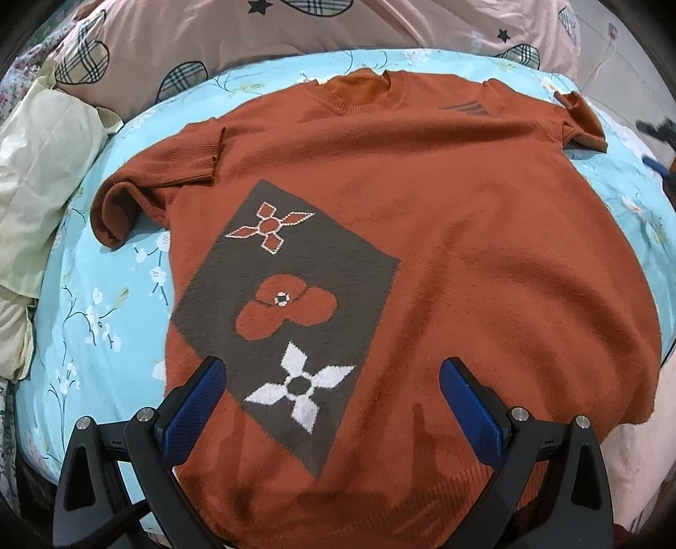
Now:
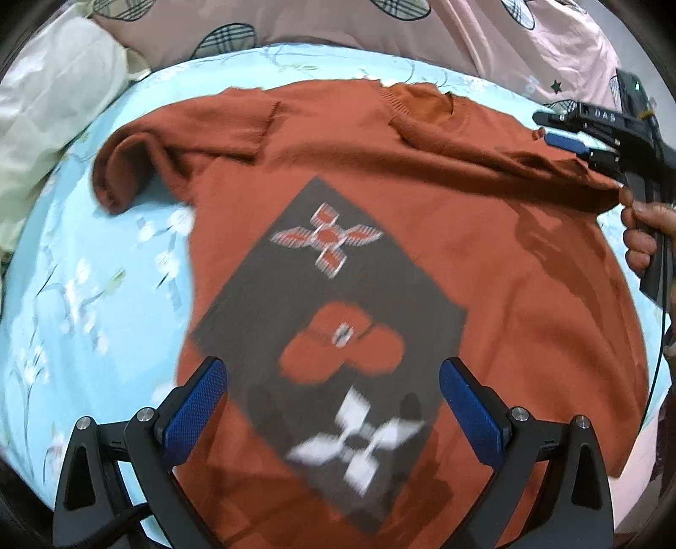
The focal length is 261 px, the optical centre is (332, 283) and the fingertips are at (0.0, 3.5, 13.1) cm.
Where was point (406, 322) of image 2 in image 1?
[337, 280]
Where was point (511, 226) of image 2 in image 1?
[452, 176]
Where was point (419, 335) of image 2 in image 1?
[350, 289]
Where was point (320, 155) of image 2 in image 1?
[263, 162]
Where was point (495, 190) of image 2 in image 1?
[434, 147]
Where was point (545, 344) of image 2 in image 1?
[497, 279]
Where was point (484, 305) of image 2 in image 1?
[417, 252]
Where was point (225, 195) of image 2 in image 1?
[190, 214]
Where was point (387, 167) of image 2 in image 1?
[322, 156]
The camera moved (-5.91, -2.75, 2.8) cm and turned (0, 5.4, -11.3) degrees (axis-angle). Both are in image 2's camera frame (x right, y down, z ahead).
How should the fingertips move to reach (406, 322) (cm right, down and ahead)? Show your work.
In image 1: (337, 280)
Lens distortion: small
Without the rotation = (337, 280) rotated by (0, -5.4, 11.3) degrees = (313, 279)
Disparity in x = 313 - 406 = -93 px
Pixels from centre = 313 - 332 = -19 px
Depth = (focal length × move right - pixels from centre × move ahead) / disparity = (261 × (-5.91) - (-19) × 2.8) / (-93) = (-1542.51 - (-53.2)) / (-93) = -1489.31 / (-93) = 16.0 cm
Right of the camera ≈ 4.7 cm
Down from the camera ≈ 2.5 cm
Offset = (right, down, depth) - fingertips = (4.7, 2.5, 16.0) - (0.0, 3.5, 13.1) = (4.7, -1.0, 2.9) cm
Would closing now pinch that exact spot? no
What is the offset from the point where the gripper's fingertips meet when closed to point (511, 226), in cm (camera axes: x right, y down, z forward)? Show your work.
In image 1: (452, 176)
Lens distortion: too large to triangulate
Estimated depth ≈ 20.5 cm
Right of the camera ≈ 17.4 cm
Down from the camera ≈ -5.5 cm
Offset = (right, down, depth) - fingertips = (17.4, -5.5, 20.5) - (0.0, 3.5, 13.1) = (17.4, -9.0, 7.4) cm
Would closing now pinch that exact spot? no
